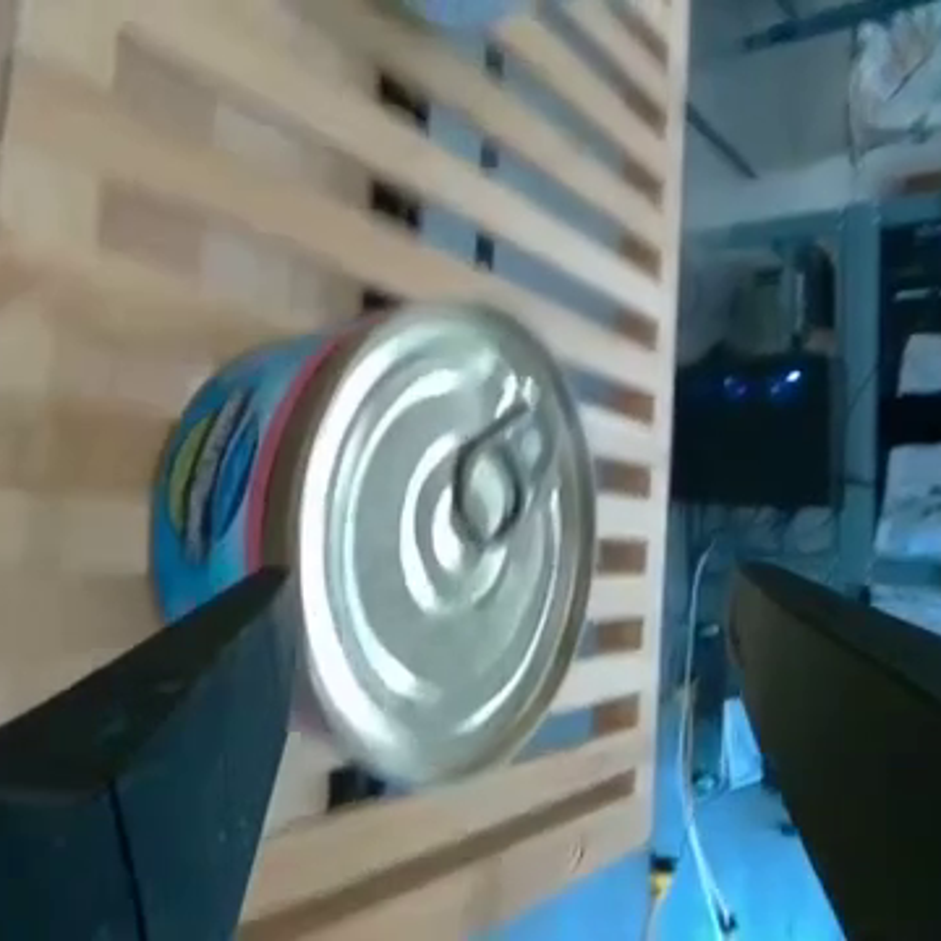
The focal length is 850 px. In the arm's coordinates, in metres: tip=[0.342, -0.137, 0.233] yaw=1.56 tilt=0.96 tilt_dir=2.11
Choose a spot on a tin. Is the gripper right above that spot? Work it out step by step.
Tin: at (377, 466)
Going straight down, the gripper lands at: (331, 598)
Gap right in the picture ~ 0.010 m
Gap up in the picture ~ 0.020 m
Picture right, in the arm's axes = (cos(yaw), sin(yaw)) = (cos(1.56), sin(1.56)) = (0.011, 1.000)
Picture up, in the arm's axes = (-sin(yaw), cos(yaw)) = (-1.000, 0.011)
Move = gap right * picture right + gap up * picture up = 0.010 * (0.011, 1.000) + 0.020 * (-1.000, 0.011) = (-0.020, 0.010) m
Goal = tip + move = (0.342, -0.137) + (-0.020, 0.010) = (0.322, -0.127) m
Length of the move = sqrt((-0.020)**2 + 0.010**2) = 0.022 m
Lined up (within 0.02 m)? 0.022 >= 0.02, so no
